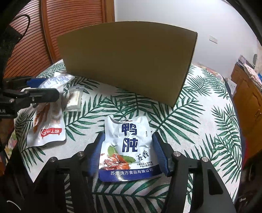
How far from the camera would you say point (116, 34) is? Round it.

About 11 cm

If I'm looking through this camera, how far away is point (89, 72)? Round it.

About 20 cm

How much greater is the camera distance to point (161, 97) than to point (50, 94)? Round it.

About 6 cm

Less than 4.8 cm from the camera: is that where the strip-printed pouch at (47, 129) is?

Nope

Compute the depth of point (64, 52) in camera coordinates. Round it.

About 19 cm

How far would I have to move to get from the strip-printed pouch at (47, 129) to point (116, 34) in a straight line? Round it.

About 17 cm

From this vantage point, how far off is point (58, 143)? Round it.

About 12 cm

